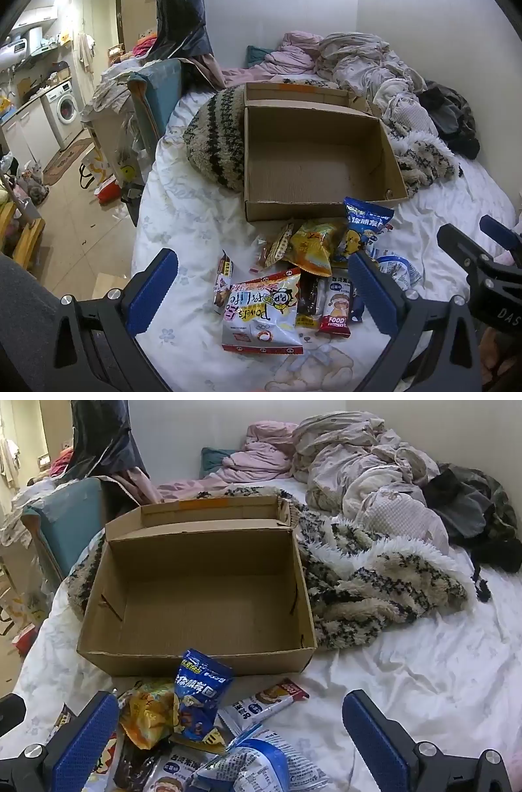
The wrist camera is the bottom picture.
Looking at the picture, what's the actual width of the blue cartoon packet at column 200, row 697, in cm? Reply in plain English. It's about 4.4 centimetres across.
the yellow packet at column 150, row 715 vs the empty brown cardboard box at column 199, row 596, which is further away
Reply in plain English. The empty brown cardboard box.
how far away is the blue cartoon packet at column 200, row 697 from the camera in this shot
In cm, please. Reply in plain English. Around 22.8 centimetres.
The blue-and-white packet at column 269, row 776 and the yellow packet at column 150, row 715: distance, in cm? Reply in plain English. Best guess: 13.5 centimetres.
